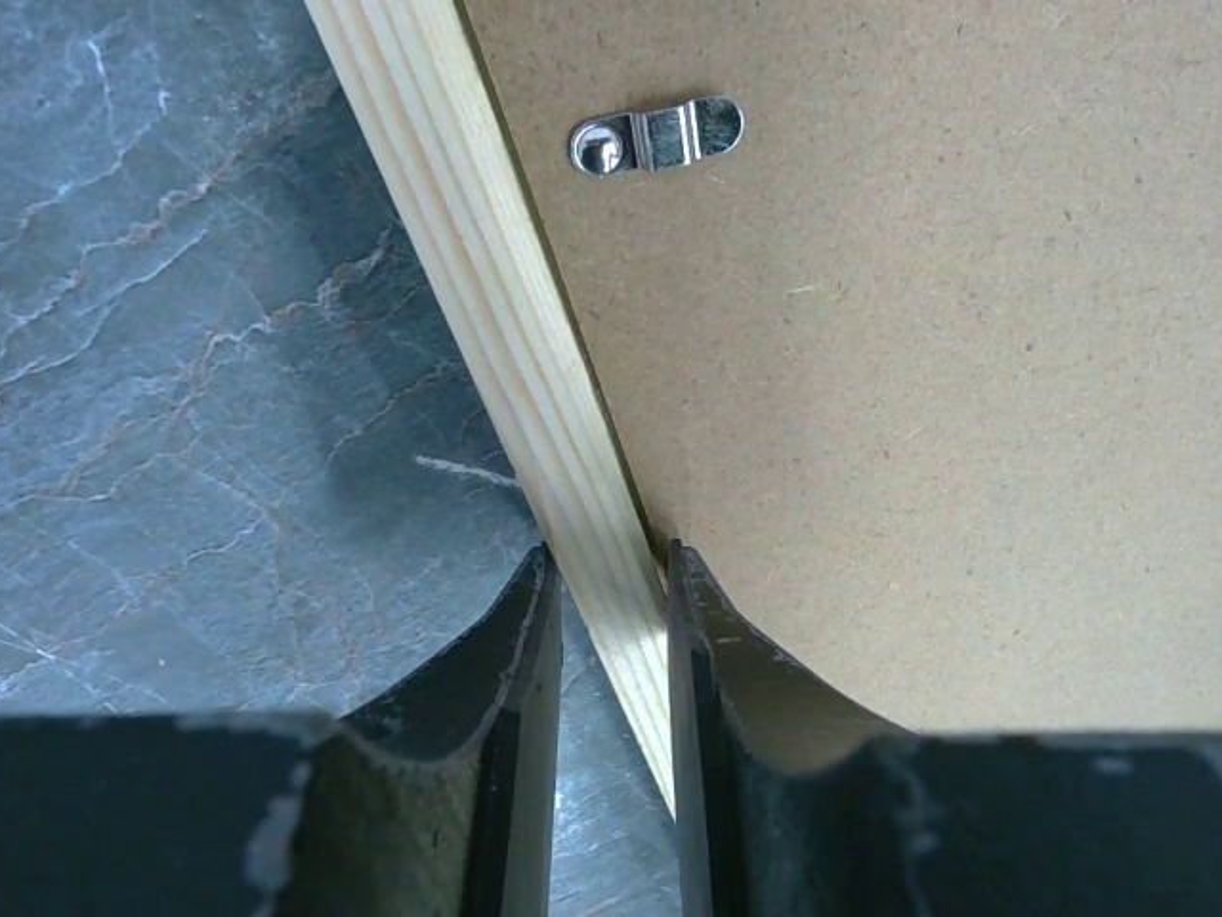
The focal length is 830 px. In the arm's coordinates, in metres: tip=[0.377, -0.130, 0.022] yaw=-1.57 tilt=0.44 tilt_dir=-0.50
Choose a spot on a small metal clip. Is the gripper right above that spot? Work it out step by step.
Small metal clip: pixel (652, 142)
Where the gripper would land: (615, 559)
Offset right in the image ≈ 0.006 m
Offset up in the image ≈ 0.070 m
Image right, in the arm's axes = (cos(yaw), sin(yaw)) = (cos(-1.57), sin(-1.57)) = (0.001, -1.000)
Image up, in the arm's axes = (-sin(yaw), cos(yaw)) = (1.000, 0.001)
Move = offset right × image right + offset up × image up = 0.006 × (0.001, -1.000) + 0.070 × (1.000, 0.001) = (0.070, -0.006) m
Goal = tip + move = (0.377, -0.130) + (0.070, -0.006) = (0.447, -0.136) m
Distance to move = √(0.070² + (-0.006)²) = 0.070 m
Lined up (within 0.02 m)? 0.070 ≥ 0.02, so no
